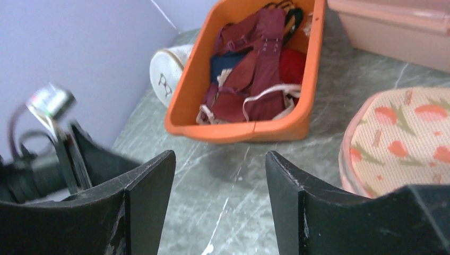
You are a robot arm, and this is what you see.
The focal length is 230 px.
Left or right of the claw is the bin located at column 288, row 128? right
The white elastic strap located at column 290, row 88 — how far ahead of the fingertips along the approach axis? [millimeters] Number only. 176
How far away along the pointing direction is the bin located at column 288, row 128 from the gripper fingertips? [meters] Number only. 0.104
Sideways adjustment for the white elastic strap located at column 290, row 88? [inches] right 3.7
